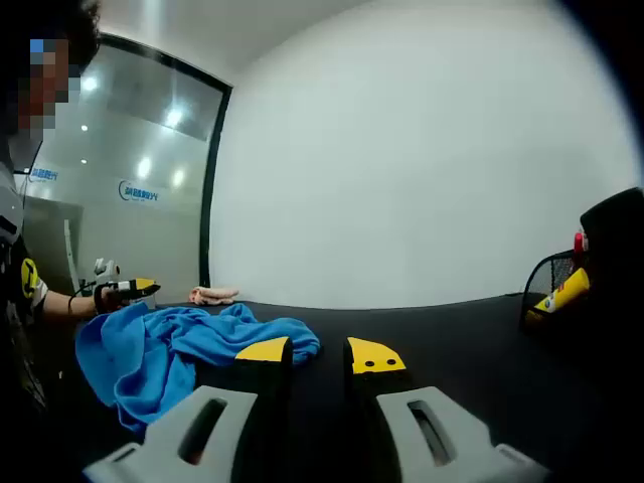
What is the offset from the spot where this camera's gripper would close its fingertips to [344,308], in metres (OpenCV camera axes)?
(0.064, 0.155, 0.511)

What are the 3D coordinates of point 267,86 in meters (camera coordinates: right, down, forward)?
(-0.319, -0.926, 0.996)

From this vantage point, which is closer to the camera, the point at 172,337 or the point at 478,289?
the point at 172,337

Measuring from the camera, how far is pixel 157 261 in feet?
2.85

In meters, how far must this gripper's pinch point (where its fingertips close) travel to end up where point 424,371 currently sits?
0.13

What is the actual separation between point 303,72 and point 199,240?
1.09 metres

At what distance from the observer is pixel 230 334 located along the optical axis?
0.793ft

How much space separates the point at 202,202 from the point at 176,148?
0.39 metres

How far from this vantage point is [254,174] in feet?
3.06

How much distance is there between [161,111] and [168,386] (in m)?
1.44

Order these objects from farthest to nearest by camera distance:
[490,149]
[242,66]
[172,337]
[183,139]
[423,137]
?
1. [242,66]
2. [183,139]
3. [423,137]
4. [490,149]
5. [172,337]

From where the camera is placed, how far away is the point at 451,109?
1.570ft

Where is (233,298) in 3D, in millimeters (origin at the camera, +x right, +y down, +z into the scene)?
(-417, 277, 941)

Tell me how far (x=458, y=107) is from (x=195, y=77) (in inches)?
64.94

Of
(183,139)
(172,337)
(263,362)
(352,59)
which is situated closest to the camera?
(263,362)

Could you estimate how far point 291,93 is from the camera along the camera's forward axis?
866 millimetres

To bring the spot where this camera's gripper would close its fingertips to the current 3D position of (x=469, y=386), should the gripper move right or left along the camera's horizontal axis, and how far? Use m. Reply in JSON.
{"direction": "right", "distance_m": 0.117}

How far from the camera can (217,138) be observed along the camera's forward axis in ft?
3.94

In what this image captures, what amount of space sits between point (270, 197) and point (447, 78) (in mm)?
844

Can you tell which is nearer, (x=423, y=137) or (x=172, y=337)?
(x=172, y=337)

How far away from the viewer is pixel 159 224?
88.8cm

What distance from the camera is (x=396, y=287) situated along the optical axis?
0.56m

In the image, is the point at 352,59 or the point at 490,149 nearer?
the point at 490,149

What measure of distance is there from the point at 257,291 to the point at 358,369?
0.85 meters

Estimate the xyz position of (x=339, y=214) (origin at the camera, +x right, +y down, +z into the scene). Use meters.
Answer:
(0.061, -0.084, 0.673)

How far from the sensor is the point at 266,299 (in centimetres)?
82.8

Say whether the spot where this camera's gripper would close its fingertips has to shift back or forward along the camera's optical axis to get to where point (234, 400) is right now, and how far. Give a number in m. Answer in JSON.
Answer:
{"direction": "back", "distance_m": 0.076}
